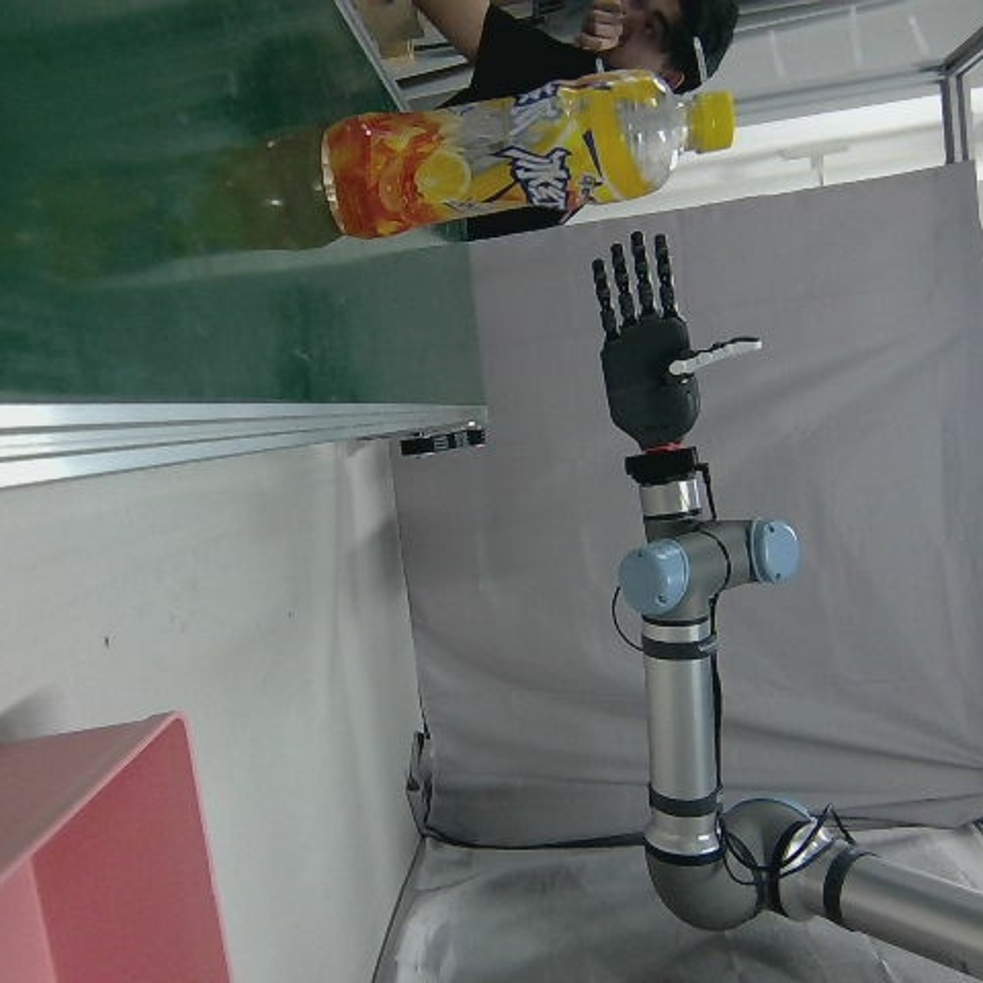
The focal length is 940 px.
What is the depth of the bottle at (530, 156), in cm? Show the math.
True size ≈ 5.7 cm
Opposite edges: (520, 97), (539, 206)
Size in pixels = sqrt((539 - 520)^2 + (206 - 97)^2) = 111 px
Distance from the camera = focal length * true size / size in pixels = 940 * 5.7 / 111 = 48.3 cm
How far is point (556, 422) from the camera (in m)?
1.503
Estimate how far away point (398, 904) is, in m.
1.297
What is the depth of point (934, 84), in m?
1.401
